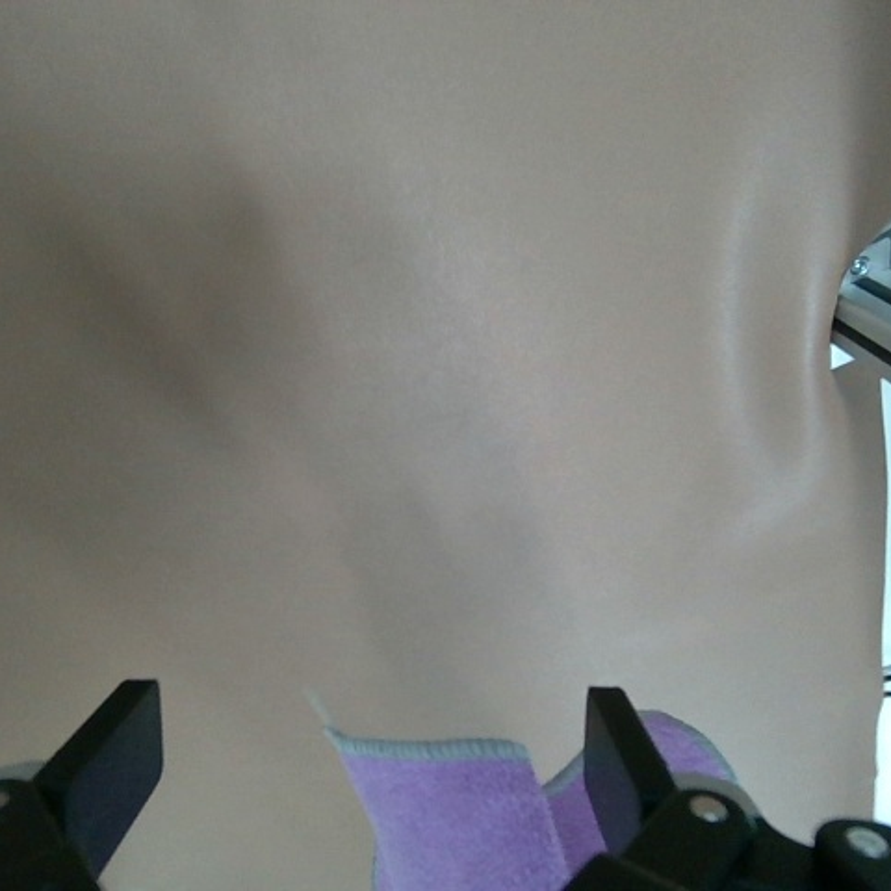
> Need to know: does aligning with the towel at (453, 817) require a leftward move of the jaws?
no
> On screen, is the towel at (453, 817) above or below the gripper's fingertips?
The towel at (453, 817) appears below the gripper's fingertips in the picture.
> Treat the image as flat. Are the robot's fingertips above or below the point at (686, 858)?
The robot's fingertips appear above the point at (686, 858) in the image.
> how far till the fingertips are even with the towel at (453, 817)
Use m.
About 0.023 m along the axis.
